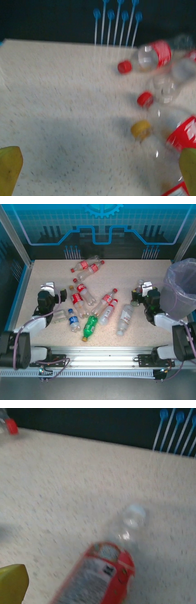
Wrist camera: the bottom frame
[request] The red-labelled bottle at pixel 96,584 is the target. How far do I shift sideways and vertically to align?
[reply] The offset is 0.6 in left and 2.2 in down.
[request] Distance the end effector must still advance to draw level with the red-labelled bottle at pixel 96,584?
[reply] The red-labelled bottle at pixel 96,584: 1.6 in.
